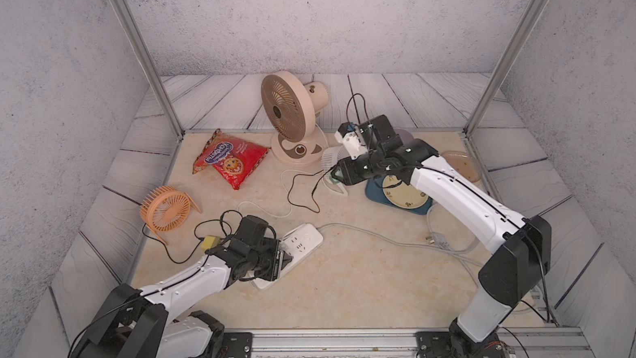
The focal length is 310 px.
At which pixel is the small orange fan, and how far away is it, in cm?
(164, 209), 89.5 cm
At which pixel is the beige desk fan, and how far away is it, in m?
(292, 106), 0.926 m
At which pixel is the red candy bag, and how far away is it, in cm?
(235, 158), 106.3 cm
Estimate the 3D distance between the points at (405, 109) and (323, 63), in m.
0.387
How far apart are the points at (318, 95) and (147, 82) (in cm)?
58.9
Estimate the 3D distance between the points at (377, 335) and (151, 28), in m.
1.086
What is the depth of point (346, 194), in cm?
102.2
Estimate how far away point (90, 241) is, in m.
0.764
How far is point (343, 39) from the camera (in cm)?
98.7
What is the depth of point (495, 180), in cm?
111.6
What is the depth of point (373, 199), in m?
1.012
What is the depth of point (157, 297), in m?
0.461
